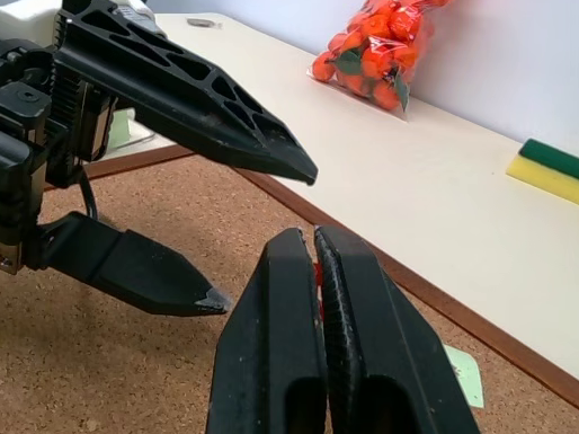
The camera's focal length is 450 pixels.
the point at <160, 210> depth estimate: 285 mm
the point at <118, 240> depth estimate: 183 mm
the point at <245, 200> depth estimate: 316 mm
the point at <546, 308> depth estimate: 302 mm
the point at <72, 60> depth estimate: 117 mm
